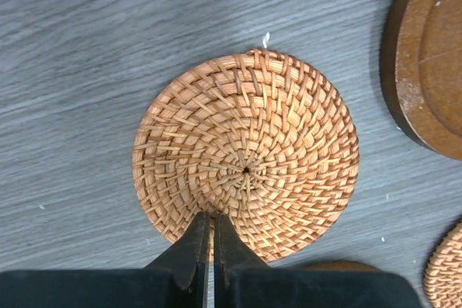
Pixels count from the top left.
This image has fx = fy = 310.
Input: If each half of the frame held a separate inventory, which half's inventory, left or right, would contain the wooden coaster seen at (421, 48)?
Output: right
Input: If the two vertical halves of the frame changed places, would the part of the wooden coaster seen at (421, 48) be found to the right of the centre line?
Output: no
